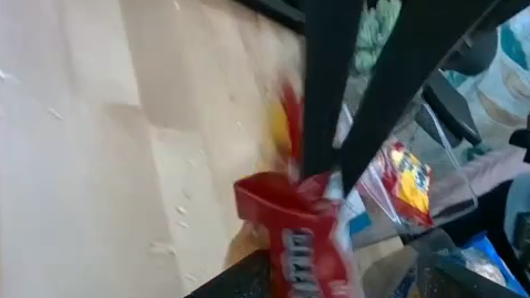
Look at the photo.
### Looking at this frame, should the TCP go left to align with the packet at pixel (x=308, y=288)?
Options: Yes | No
Yes

